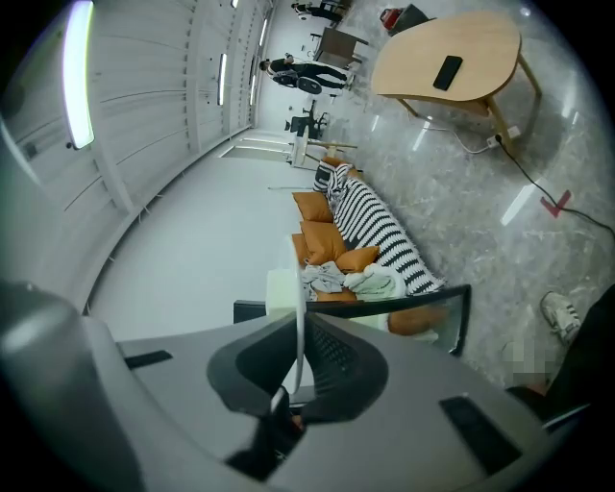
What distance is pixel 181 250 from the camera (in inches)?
42.66

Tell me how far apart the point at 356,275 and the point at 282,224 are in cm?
102.6

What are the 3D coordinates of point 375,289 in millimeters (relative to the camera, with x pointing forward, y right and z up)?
(676, 346, -229)

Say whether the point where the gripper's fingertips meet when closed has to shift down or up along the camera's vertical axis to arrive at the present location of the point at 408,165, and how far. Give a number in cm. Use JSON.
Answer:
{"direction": "up", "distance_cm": 67.8}

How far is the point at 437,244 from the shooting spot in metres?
0.715

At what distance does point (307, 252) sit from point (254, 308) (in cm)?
85.0

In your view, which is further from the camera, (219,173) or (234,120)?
(234,120)

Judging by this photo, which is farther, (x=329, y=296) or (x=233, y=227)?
(x=233, y=227)

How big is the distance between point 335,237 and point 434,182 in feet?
2.635

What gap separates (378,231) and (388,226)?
6.6 cm

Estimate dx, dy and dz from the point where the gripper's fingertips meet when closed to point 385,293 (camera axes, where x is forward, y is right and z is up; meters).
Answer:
(0.512, 0.381, -0.180)

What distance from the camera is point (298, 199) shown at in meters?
1.460

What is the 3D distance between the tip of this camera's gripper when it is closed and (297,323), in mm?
11

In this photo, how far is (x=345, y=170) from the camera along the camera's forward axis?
1258mm

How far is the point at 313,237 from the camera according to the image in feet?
3.655

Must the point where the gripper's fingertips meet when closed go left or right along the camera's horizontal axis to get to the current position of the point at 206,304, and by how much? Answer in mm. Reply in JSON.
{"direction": "left", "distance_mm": 708}

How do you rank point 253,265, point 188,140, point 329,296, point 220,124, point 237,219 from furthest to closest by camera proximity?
point 220,124, point 188,140, point 237,219, point 253,265, point 329,296

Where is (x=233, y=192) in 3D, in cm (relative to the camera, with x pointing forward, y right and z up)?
(176.9, -99.0, 69.6)

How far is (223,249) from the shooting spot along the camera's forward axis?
3.911 feet

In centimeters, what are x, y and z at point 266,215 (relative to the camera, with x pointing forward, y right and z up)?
(157.7, -44.9, 32.2)

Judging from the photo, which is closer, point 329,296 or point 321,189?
point 329,296

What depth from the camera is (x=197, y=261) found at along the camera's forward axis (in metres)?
1.058

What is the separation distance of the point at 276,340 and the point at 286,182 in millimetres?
2376

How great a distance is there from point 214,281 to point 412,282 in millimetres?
1263

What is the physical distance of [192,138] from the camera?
6.481 ft

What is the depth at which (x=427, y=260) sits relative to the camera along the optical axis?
30.76 inches

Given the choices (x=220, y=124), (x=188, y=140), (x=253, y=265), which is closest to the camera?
(x=253, y=265)
